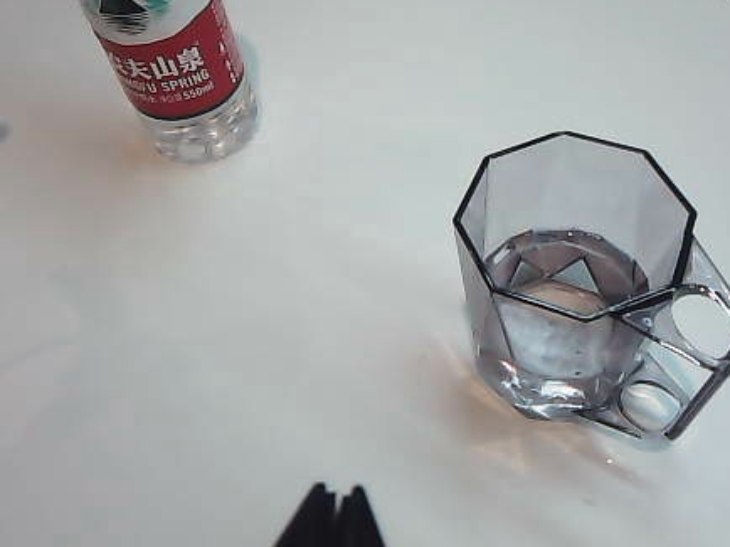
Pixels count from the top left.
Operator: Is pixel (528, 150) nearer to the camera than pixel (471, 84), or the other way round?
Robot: pixel (528, 150)
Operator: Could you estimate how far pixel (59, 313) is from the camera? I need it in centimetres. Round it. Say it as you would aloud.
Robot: thirty-nine centimetres
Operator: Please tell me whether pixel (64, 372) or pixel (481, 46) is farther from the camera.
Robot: pixel (481, 46)
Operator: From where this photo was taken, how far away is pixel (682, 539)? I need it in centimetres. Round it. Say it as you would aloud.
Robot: twenty-nine centimetres
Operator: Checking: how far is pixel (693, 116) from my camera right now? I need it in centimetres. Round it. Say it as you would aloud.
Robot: forty-one centimetres
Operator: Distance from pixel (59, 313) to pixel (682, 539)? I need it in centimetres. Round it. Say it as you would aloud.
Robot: thirty centimetres
